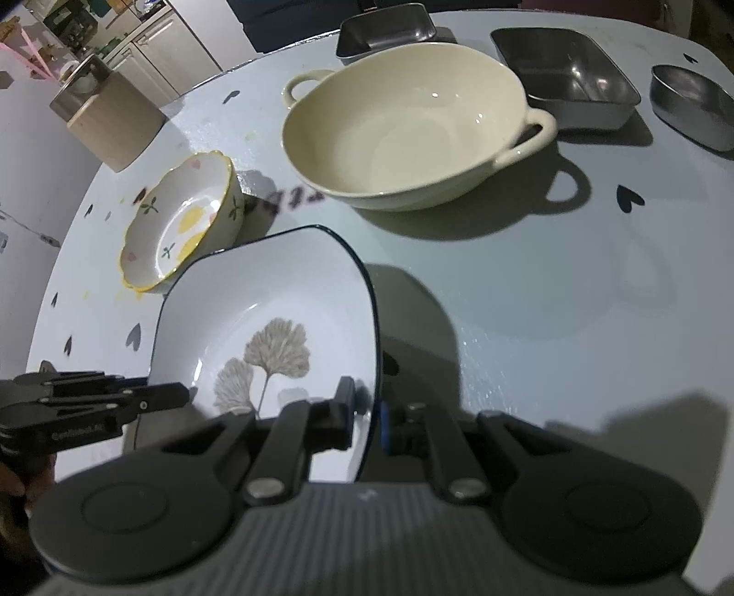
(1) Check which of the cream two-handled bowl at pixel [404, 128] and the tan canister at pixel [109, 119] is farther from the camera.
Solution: The tan canister.
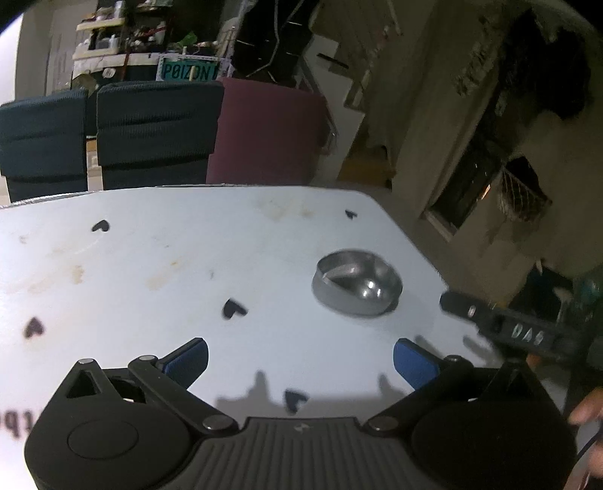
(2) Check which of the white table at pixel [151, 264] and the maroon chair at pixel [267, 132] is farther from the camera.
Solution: The maroon chair.
